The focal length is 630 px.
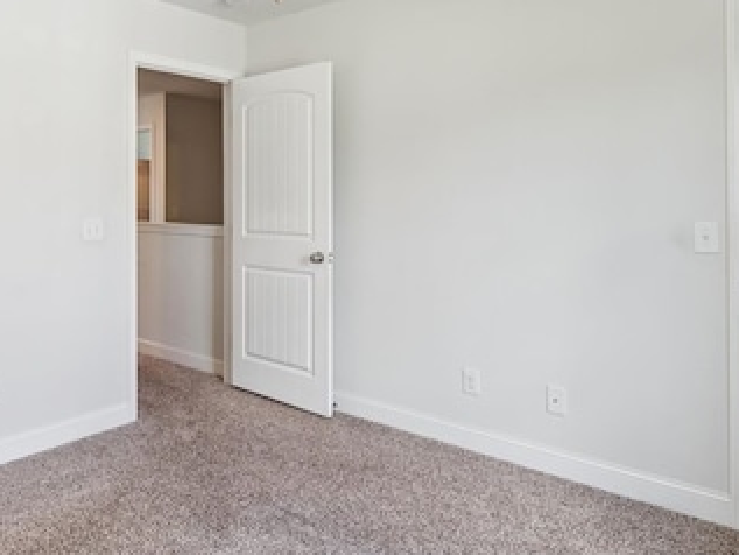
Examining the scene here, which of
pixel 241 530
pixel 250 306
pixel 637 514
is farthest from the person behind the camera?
pixel 250 306

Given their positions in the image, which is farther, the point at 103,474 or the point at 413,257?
the point at 413,257

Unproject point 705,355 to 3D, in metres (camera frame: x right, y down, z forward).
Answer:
(1.21, 0.26, 2.71)

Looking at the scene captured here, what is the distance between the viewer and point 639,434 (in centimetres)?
288

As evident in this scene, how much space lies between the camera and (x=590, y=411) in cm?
297

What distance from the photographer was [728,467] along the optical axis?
2708 millimetres

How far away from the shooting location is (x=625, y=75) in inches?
108

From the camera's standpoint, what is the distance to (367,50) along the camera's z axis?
3368 mm

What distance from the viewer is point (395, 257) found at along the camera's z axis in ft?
11.2

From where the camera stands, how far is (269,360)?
12.5 ft

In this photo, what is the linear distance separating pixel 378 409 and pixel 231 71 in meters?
2.18

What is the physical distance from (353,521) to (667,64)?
214cm

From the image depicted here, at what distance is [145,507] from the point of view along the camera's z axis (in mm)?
2447

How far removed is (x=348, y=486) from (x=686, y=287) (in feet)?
5.06

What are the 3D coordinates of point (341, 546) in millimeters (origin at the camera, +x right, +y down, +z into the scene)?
(-127, 911, 2317)

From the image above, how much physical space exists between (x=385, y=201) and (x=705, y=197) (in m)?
1.40

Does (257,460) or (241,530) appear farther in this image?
(257,460)

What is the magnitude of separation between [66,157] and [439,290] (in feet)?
6.49

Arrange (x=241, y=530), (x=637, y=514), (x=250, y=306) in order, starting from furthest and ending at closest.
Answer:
(x=250, y=306)
(x=637, y=514)
(x=241, y=530)

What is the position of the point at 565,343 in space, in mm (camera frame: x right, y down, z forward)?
(803, 263, 2998)

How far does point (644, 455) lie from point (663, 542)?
39 cm

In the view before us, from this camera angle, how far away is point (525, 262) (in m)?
3.04

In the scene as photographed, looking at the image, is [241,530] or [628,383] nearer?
[241,530]
